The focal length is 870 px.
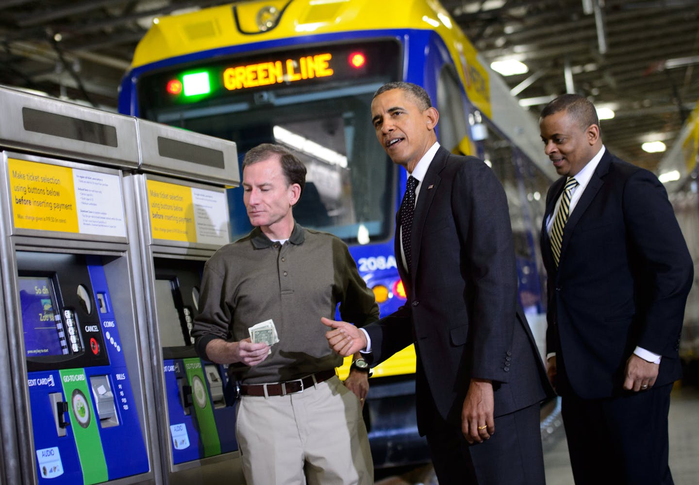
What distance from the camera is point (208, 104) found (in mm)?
6336

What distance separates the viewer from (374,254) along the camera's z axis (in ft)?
19.1

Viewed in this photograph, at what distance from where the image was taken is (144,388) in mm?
3307

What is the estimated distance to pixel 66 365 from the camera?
305 centimetres

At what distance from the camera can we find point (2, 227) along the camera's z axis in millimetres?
2809

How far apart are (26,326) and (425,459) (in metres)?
3.51

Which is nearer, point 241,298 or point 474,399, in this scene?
point 474,399

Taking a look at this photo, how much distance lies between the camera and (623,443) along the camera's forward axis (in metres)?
3.04

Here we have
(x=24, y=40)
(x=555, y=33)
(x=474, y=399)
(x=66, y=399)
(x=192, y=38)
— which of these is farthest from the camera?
(x=555, y=33)

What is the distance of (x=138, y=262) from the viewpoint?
3.38 meters

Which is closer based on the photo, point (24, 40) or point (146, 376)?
point (146, 376)

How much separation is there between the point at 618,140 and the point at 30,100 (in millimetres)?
24801

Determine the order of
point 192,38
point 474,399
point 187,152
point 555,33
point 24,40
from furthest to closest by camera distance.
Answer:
point 555,33, point 24,40, point 192,38, point 187,152, point 474,399

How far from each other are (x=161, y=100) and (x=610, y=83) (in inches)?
557

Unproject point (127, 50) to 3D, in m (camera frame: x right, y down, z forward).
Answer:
(-3.61, -3.11, 14.11)

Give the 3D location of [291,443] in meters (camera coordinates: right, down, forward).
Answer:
(-0.20, 0.69, 2.99)

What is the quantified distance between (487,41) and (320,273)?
12286 mm

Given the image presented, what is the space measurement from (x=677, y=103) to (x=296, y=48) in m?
14.8

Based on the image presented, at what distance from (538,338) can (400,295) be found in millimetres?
2994

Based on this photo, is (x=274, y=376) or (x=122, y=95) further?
(x=122, y=95)

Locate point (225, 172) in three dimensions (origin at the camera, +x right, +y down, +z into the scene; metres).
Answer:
(-0.58, -0.33, 4.05)

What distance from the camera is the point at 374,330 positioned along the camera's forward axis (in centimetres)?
297

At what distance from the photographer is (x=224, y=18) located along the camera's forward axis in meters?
6.46
